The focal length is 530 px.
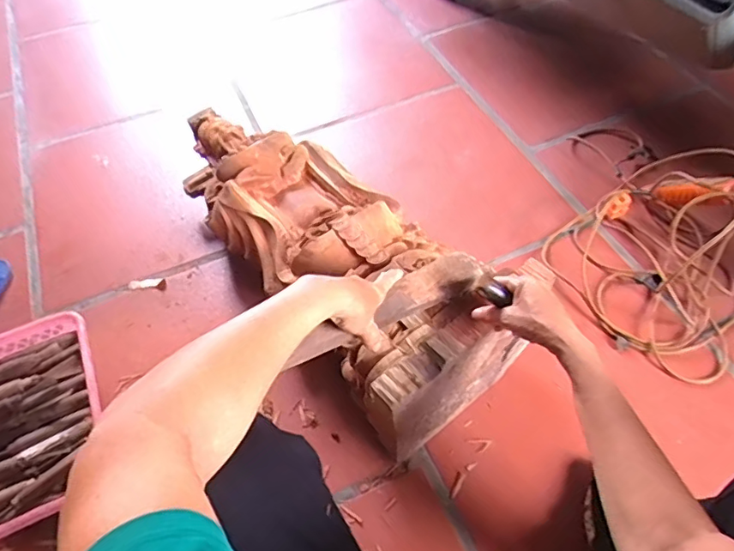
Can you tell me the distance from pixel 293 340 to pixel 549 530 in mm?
540

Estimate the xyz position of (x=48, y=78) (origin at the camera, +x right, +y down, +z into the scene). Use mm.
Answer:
(-801, -495, 1347)

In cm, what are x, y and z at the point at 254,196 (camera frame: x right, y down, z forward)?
(-19.1, -13.5, 90.1)

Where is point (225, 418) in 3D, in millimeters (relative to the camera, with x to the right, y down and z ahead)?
(-89, 90, 337)

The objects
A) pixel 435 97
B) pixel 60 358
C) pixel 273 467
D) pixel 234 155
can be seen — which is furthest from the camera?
pixel 435 97

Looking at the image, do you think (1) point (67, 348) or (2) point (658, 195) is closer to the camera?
(1) point (67, 348)

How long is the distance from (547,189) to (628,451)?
2.467 feet

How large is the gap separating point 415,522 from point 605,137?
0.893 m

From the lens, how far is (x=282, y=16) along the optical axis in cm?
159.0

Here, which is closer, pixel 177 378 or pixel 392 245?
pixel 177 378

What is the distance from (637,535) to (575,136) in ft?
3.051

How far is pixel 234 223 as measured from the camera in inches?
35.88

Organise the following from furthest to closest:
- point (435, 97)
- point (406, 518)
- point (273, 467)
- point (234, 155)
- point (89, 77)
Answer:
1. point (89, 77)
2. point (435, 97)
3. point (234, 155)
4. point (406, 518)
5. point (273, 467)

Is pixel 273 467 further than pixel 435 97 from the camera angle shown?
No

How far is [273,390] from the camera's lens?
86.1 centimetres

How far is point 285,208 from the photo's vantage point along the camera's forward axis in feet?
2.944

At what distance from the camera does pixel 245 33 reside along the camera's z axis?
1613mm

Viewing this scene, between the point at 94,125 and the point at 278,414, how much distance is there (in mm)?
884

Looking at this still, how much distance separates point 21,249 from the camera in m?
1.069

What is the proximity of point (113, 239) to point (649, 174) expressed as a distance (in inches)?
44.24

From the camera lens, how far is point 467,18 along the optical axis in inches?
54.37

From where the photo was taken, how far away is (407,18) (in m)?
1.456

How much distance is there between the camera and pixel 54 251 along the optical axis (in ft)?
3.483
